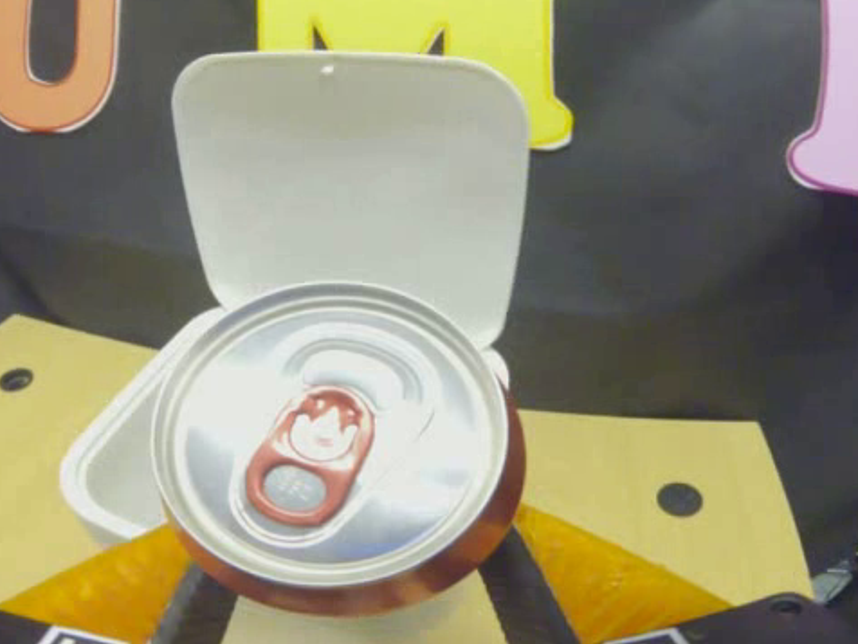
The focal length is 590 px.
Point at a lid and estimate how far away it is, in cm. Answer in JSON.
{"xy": [350, 152], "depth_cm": 26.3}
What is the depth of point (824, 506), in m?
0.570
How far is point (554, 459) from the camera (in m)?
0.561
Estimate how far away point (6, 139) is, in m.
0.685
